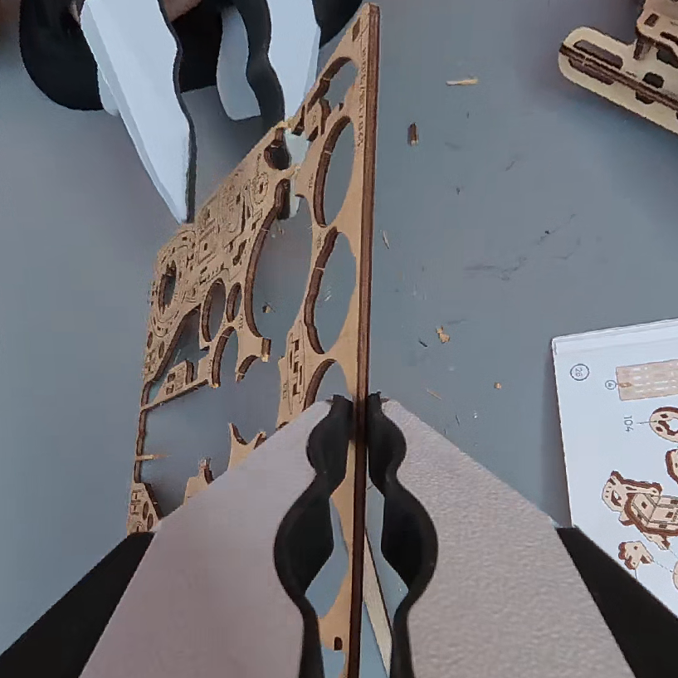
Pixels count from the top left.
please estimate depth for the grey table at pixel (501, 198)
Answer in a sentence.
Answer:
The z-distance from the camera to the grey table at pixel (501, 198) is 27.5 cm.
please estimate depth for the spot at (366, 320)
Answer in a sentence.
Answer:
From the viewpoint of this photo, the spot at (366, 320) is 15.4 cm away.
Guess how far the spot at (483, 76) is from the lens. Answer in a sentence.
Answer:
The camera sees the spot at (483, 76) at a depth of 29.5 cm.
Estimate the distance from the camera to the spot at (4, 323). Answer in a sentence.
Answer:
The depth of the spot at (4, 323) is 34.6 cm.
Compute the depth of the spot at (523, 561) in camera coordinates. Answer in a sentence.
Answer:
The depth of the spot at (523, 561) is 8.4 cm.
